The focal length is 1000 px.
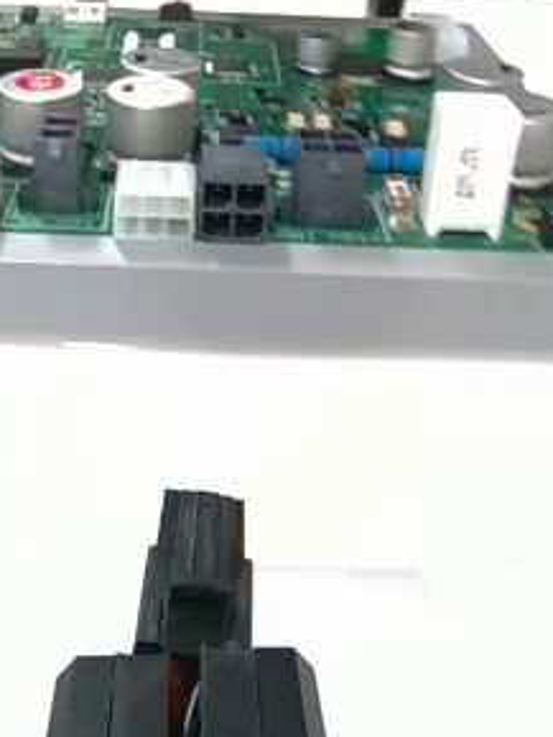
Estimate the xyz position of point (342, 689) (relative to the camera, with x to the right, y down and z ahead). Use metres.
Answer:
(0.018, 0.088, 0.292)

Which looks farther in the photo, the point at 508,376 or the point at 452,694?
the point at 452,694

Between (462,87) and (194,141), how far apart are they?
6.6cm

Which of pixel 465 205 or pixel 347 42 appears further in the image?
pixel 347 42

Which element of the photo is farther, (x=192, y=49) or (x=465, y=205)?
(x=192, y=49)

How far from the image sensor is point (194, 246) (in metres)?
0.179

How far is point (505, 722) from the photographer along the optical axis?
11.41 inches

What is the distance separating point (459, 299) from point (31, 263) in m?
0.075

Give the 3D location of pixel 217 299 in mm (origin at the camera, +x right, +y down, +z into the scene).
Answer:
(-10, -12, 177)

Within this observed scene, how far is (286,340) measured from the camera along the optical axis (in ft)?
0.604

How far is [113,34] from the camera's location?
26.7 cm

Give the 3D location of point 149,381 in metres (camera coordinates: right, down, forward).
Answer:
(-0.025, 0.002, 0.195)

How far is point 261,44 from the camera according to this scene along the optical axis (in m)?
0.268

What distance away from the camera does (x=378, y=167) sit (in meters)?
0.205

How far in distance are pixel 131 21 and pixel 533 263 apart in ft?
0.509

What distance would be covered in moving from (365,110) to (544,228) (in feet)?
0.205

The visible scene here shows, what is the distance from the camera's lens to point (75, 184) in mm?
182

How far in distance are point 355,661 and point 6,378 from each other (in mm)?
155

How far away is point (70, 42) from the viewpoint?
25.9 centimetres

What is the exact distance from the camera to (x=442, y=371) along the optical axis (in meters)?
0.196

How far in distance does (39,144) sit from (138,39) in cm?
9.5
